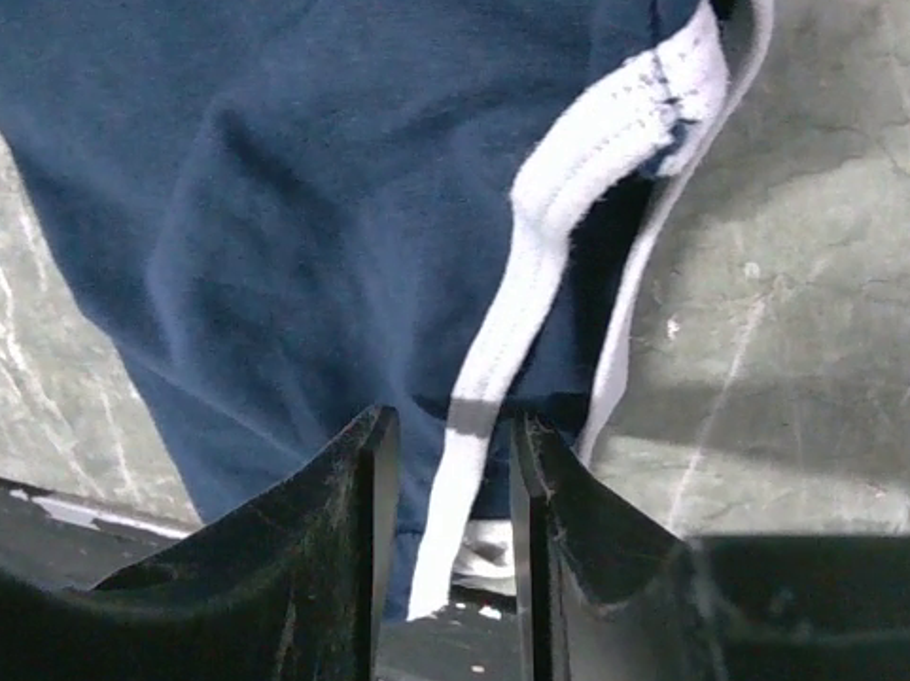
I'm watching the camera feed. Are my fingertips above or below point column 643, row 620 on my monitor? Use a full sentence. In the photo, the fingertips are above point column 643, row 620.
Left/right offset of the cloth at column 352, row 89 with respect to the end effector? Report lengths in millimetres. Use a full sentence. The off-center distance of the cloth at column 352, row 89 from the gripper centerline is 14 millimetres to the left.
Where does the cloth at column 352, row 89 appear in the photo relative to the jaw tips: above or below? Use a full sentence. In the photo, the cloth at column 352, row 89 is above the jaw tips.
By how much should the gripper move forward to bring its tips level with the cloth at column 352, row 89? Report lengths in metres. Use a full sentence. Counting only the direction the gripper points, the cloth at column 352, row 89 is ahead of the jaw tips by 0.020 metres.
